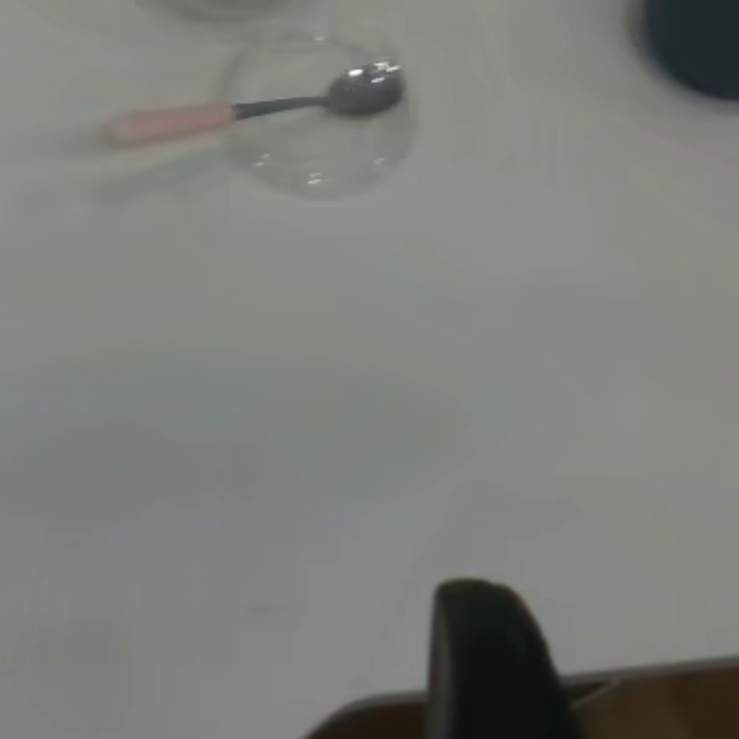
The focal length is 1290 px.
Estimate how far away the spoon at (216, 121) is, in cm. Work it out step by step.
Physical size ≈ 13.2 cm
Edge pixels: (114, 143), (403, 82)
Size in pixels = √((403 - 114)² + (143 - 82)²) = 295 px
Distance = focal length · physical size / size in pixels = 1290 · 13.2 / 295 = 57.7 cm
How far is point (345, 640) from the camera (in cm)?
47.3
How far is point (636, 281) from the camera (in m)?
0.547
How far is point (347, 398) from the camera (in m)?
0.515
